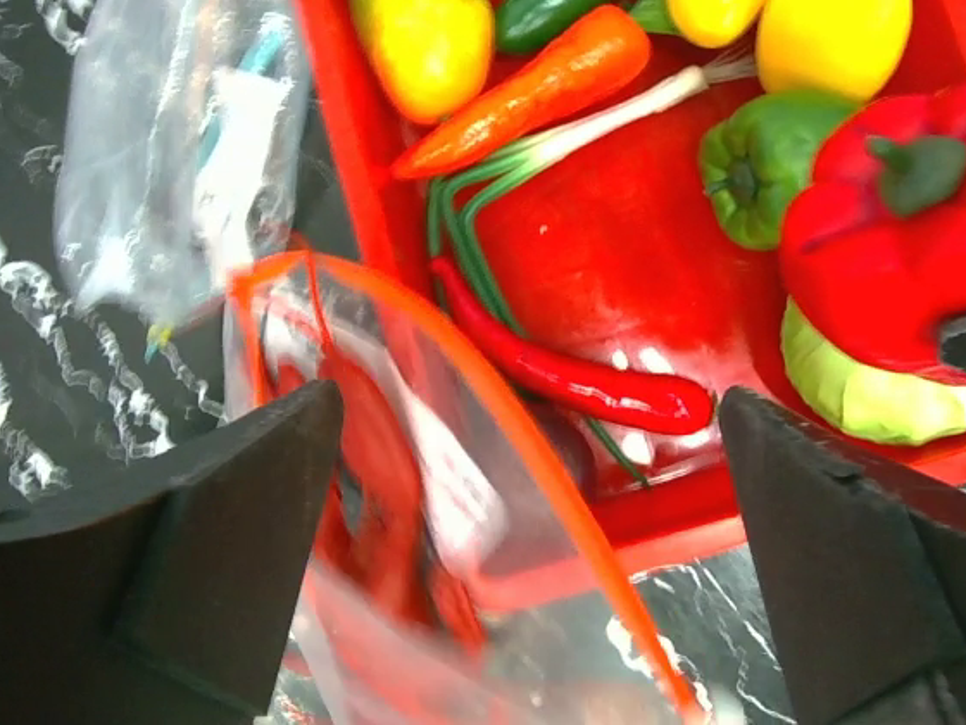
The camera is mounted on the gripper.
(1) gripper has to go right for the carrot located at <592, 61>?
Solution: yes
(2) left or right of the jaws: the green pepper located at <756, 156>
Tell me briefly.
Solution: I'm going with right.
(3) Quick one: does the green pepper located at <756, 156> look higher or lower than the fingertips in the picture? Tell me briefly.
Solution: In the picture, the green pepper located at <756, 156> appears higher than the fingertips.
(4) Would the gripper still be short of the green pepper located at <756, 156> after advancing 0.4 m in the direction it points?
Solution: no
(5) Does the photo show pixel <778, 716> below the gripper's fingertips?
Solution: Yes.
